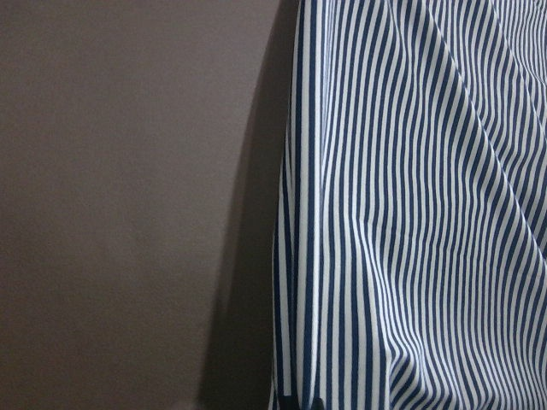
The distance from the camera to pixel 297,39 is 8.2 inches.
The distance from the camera to pixel 399,360 is 7.8 inches.
The distance from the camera to pixel 166,195 is 6.8 inches.
The distance from the camera to pixel 291,371 is 6.0 inches.
The distance from the camera to pixel 160,95 is 7.0 inches.
The distance from the camera to pixel 227,143 is 7.4 inches.
Pixel 161,200 lies at roughly 6.7 inches from the camera.
Pixel 291,371 and pixel 227,143 are 4.1 inches apart.
